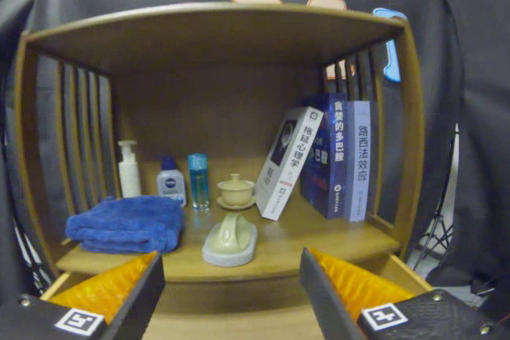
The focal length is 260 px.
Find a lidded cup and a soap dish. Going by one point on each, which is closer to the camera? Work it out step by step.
Lidded cup: at (236, 190), depth ≈ 54.2 cm
Soap dish: at (230, 240), depth ≈ 34.9 cm
Comparison: 34.9 < 54.2
Closer: soap dish
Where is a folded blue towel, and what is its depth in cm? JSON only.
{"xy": [126, 225], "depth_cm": 36.2}
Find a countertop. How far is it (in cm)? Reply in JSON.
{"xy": [292, 242], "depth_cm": 40.1}
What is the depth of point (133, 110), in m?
0.624
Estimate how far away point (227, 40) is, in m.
0.399
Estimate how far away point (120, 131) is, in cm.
62.9
